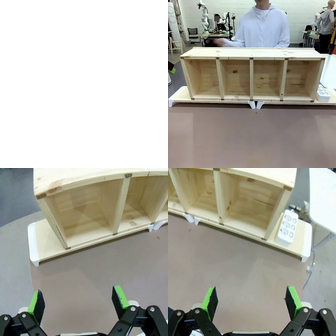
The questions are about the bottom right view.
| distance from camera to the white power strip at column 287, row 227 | 529 mm. |
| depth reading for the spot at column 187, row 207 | 502 mm. |
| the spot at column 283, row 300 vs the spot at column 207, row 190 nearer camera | The spot at column 283, row 300. |
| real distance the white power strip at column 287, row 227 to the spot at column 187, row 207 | 457 mm. |
